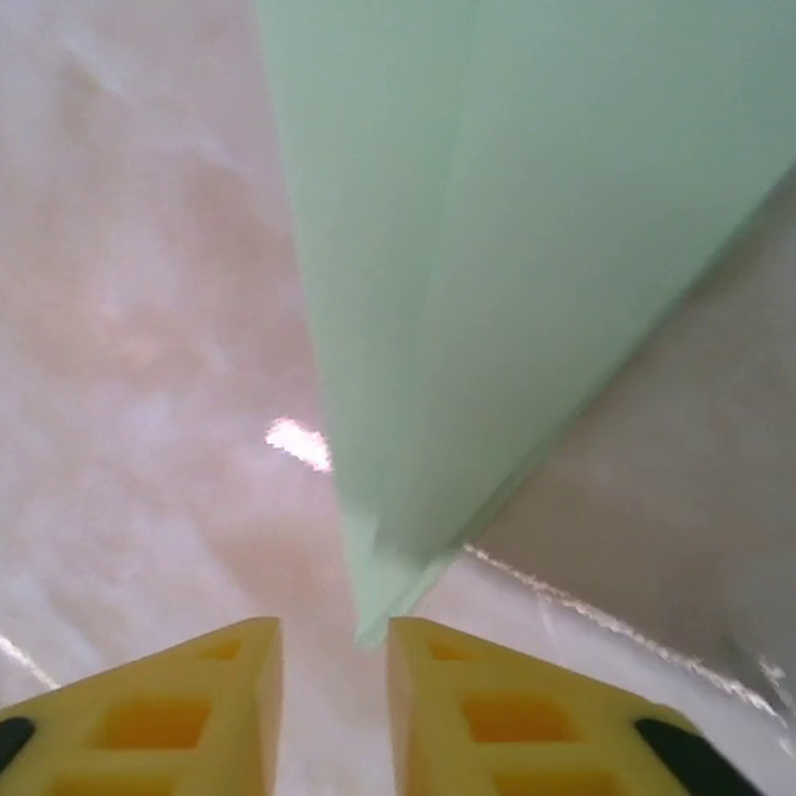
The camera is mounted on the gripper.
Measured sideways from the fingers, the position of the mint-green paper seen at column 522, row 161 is 26 millimetres right.
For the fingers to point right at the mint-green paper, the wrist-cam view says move up.
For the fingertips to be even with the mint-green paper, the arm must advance 28 millimetres.
